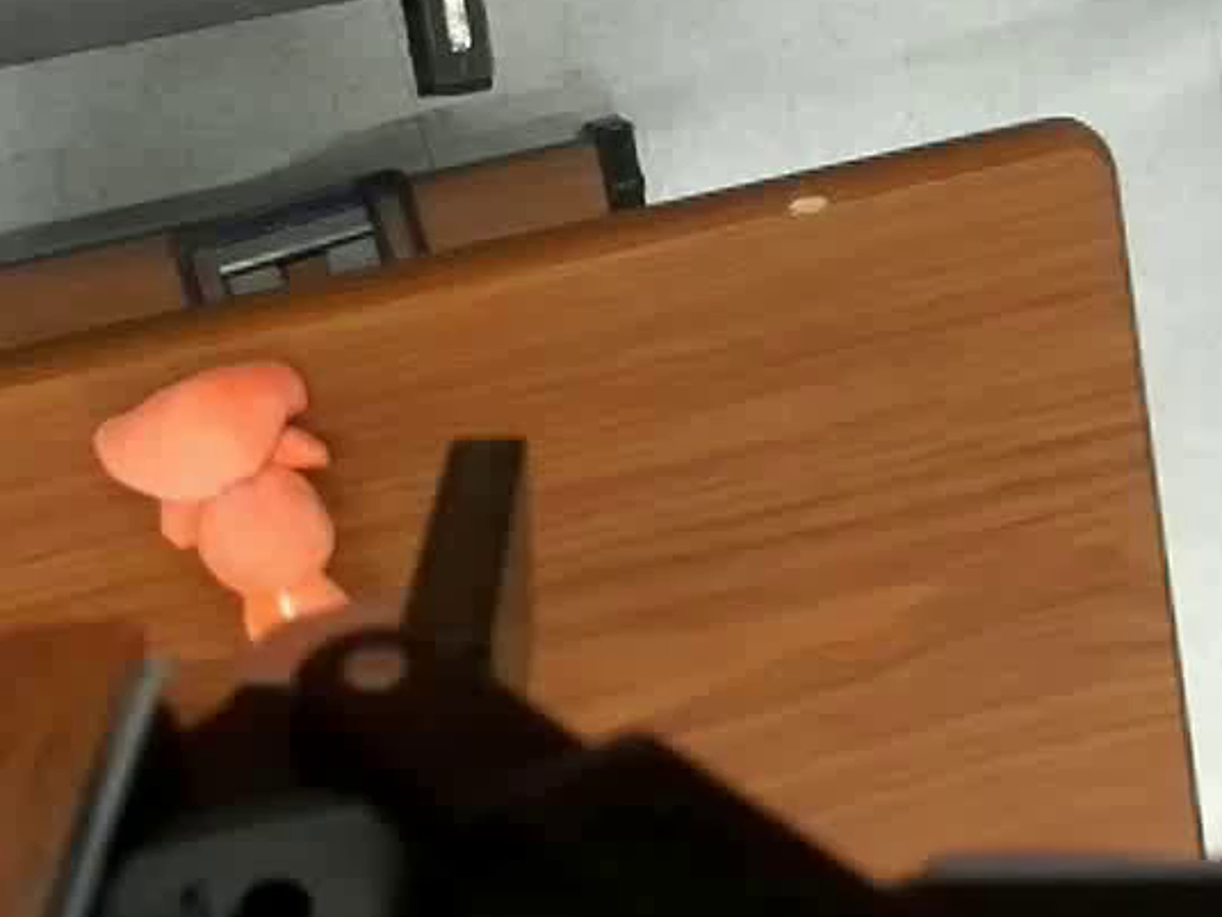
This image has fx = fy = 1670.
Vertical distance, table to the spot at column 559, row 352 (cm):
0.0
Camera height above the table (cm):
45.7
